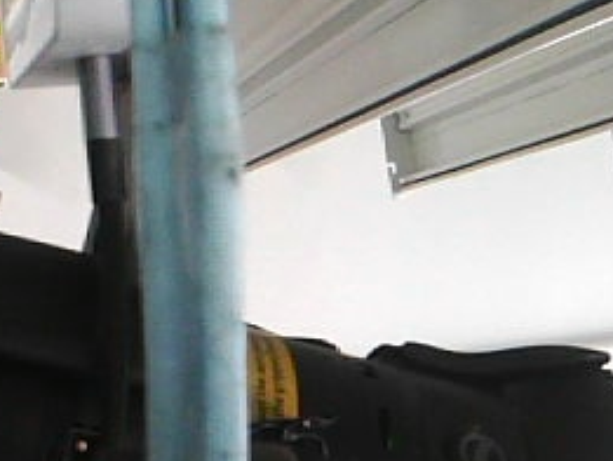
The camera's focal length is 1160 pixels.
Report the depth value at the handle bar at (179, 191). Seen from the camera, the handle bar at (179, 191) lies at a depth of 0.091 m.
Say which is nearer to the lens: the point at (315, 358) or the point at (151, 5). Between the point at (315, 358) and the point at (151, 5), the one that comes first in depth is the point at (151, 5).
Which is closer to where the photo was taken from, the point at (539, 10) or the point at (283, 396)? Comparing the point at (539, 10) with the point at (283, 396), the nearer to the camera is the point at (283, 396).
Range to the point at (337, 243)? The point at (337, 243) has a depth from the camera of 1.494 m.
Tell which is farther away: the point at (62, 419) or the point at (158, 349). Of the pair the point at (62, 419) and the point at (158, 349), the one farther out is the point at (62, 419).
